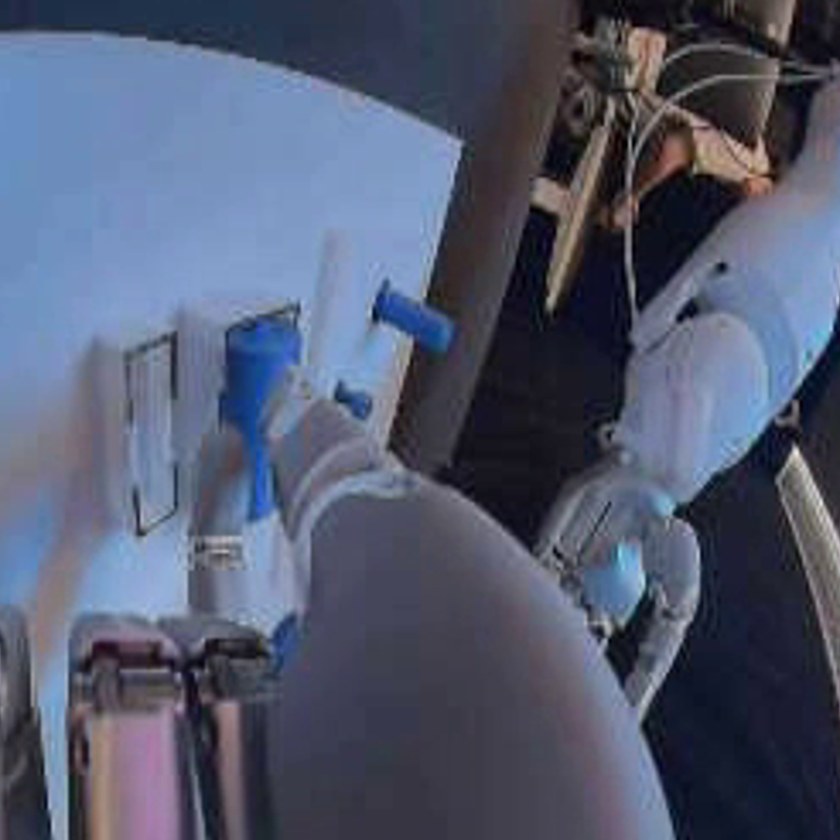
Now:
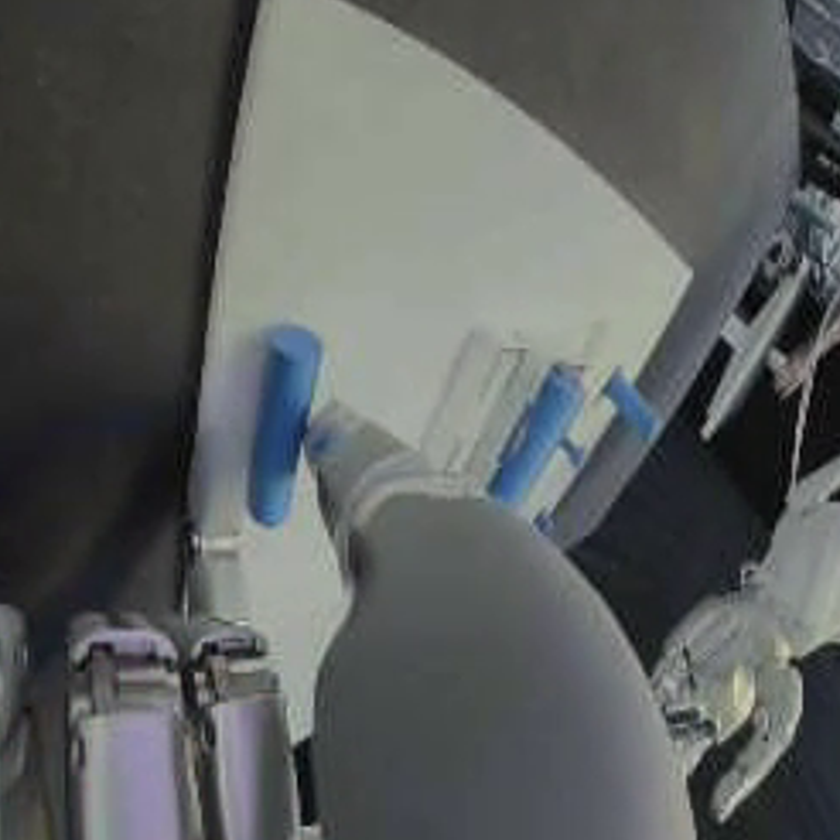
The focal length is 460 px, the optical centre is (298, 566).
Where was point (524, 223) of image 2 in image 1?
[109, 173]
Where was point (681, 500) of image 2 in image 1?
[543, 376]
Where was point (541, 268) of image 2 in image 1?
[178, 213]
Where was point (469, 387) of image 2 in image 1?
[119, 415]
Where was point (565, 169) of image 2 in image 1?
[157, 71]
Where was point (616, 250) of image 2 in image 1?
[317, 143]
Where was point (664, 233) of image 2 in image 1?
[397, 102]
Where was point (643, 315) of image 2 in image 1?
[405, 208]
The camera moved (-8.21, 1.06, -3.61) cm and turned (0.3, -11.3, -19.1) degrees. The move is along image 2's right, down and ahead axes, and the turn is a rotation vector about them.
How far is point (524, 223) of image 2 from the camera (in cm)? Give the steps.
Match in image 1: (109, 173)
Lens distortion: too large to triangulate
Depth ≈ 13.8 cm
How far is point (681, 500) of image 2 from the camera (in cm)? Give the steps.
Match in image 1: (543, 376)
Lens distortion: too large to triangulate
Depth ≈ 138.3 cm
